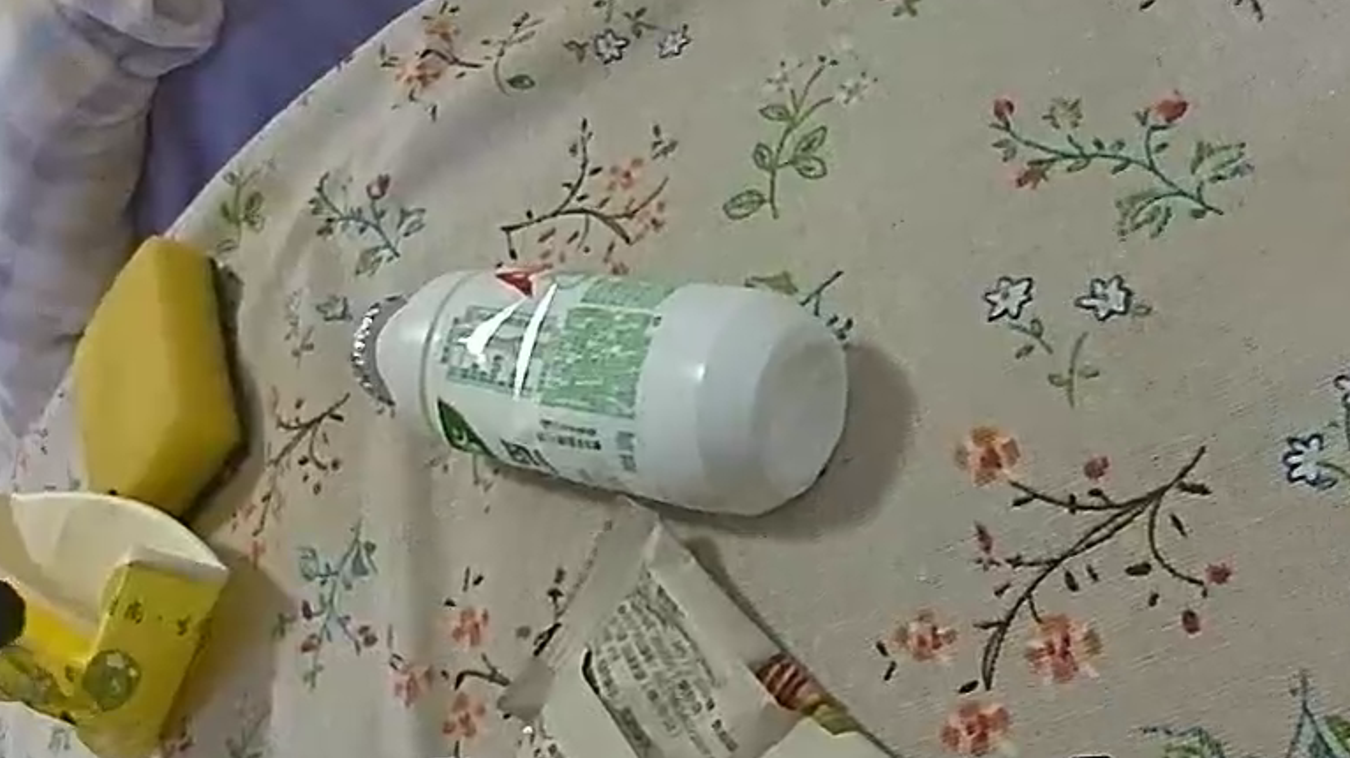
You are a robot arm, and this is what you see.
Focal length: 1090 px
Quick one: depth of the white bottle?
Answer: 17.7 cm
What depth does the camera see the yellow sponge at?
Answer: 28.4 cm
Judging from the image, how far is the white bottle @ (702, 397) from the yellow sponge @ (154, 397)?
Answer: 20.4 cm
width check, the white bottle vs 8 cm: is it wider
(yes/no)
Answer: no
